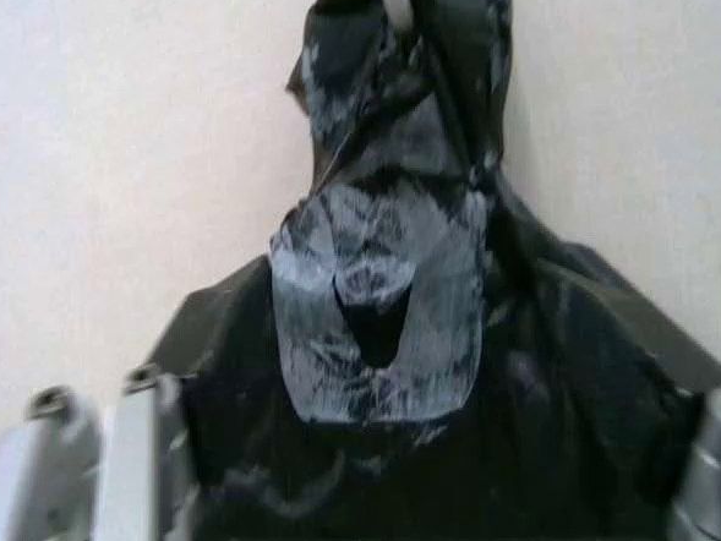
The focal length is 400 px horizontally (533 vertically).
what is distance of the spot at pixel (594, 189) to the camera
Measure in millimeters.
~130 millimeters
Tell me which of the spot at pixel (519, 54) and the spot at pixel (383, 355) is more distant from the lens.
the spot at pixel (519, 54)
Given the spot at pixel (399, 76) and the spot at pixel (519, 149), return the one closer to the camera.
the spot at pixel (399, 76)
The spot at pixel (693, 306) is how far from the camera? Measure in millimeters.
~124 millimeters
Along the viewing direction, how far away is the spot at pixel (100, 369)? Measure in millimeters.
~215 millimeters
